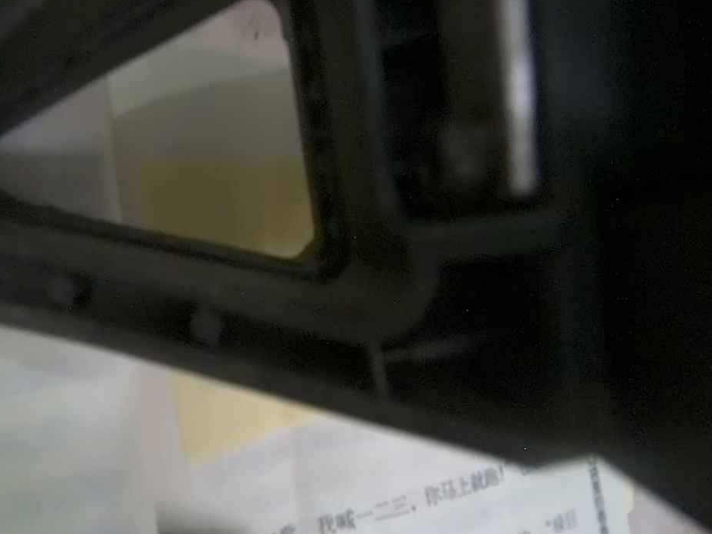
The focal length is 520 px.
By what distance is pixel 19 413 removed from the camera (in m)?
0.073

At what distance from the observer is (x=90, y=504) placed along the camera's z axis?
0.254 feet

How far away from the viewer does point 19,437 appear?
7.3cm

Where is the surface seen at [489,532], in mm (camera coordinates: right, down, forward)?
(31, 60, 130)

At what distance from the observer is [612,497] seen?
160 millimetres

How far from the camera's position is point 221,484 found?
9.5 centimetres

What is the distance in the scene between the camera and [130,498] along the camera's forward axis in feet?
0.268

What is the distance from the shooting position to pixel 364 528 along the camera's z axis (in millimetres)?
111

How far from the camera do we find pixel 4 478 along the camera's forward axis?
0.231ft

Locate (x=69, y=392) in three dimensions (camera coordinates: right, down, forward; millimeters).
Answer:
(-48, 20, 79)

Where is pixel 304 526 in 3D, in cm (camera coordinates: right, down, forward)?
(-1.1, 5.0, 10.4)

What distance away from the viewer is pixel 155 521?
0.084 m
